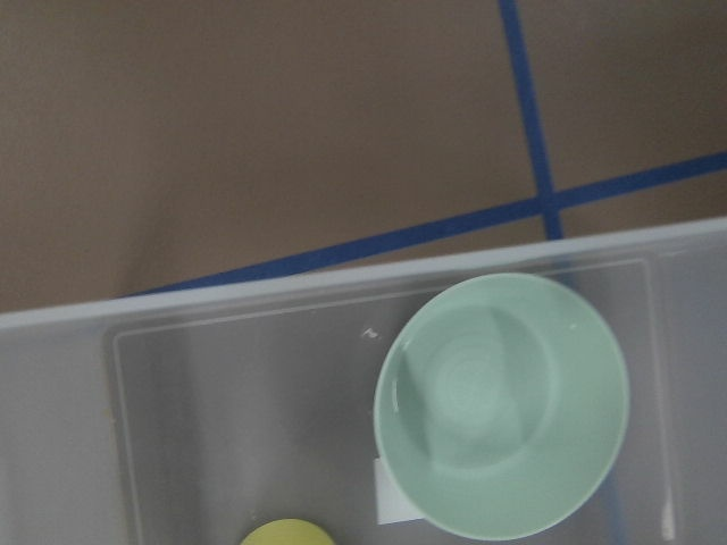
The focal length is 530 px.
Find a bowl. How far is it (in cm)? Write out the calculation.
Position in the image: (501, 402)
Endpoints: (413, 316), (591, 495)
Apparent size = √((591 - 413)² + (495 - 316)²) = 252 px
True size ≈ 11.7 cm
Distance = focal length × true size / apparent size = 530 × 11.7 / 252 = 24.6 cm
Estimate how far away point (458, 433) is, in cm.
26.9
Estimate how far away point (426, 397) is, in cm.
26.8
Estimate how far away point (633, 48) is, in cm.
28.9
